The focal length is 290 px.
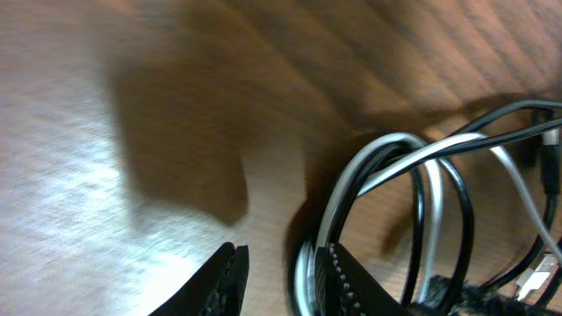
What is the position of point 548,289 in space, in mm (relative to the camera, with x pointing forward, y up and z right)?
(179, -83, 168)

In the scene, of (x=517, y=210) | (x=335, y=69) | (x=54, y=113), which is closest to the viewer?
(x=54, y=113)

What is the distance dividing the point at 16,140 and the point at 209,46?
0.060 meters

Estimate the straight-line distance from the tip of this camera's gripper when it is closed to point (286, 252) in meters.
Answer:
0.024

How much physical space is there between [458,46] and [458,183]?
0.059 metres

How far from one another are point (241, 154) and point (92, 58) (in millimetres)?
51

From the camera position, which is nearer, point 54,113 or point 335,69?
point 54,113

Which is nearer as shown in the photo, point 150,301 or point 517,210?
point 150,301

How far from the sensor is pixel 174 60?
0.275 ft

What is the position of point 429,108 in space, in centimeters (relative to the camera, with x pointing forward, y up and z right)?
(11.6, 2.1, 6.0)

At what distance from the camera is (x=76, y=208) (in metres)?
0.089

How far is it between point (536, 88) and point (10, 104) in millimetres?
200

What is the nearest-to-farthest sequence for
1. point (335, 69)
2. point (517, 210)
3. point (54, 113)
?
point (54, 113) < point (335, 69) < point (517, 210)

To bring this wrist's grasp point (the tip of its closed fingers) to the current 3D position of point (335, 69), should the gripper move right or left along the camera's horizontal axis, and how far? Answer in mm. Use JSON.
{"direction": "right", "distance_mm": 19}

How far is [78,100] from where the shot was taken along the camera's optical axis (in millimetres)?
80

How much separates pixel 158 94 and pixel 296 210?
0.065 metres

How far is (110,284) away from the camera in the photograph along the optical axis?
0.100m

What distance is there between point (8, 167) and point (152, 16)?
0.059m

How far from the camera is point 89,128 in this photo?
0.272ft

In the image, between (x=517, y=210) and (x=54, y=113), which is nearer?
(x=54, y=113)

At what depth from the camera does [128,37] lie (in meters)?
0.079

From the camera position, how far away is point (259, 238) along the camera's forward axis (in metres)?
0.112

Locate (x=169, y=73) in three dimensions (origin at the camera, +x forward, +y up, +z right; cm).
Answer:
(8.4, 2.5, -3.4)

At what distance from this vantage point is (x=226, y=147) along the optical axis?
0.318 ft

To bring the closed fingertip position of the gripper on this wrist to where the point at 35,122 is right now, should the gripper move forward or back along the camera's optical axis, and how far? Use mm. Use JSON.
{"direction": "back", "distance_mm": 17}

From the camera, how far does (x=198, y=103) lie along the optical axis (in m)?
0.090

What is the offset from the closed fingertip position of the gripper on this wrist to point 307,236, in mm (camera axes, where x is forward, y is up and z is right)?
(22, 2, 11)
